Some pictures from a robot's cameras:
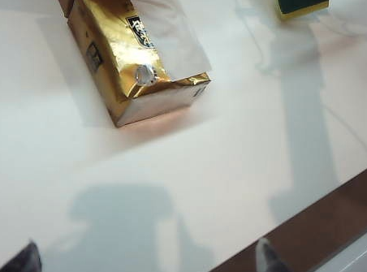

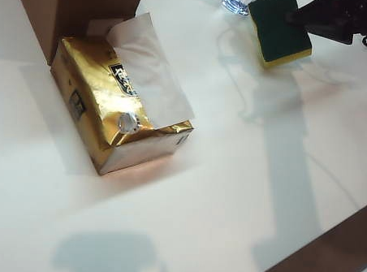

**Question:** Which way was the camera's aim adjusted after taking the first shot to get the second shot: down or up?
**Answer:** up

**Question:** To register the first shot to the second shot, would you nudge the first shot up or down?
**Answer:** down

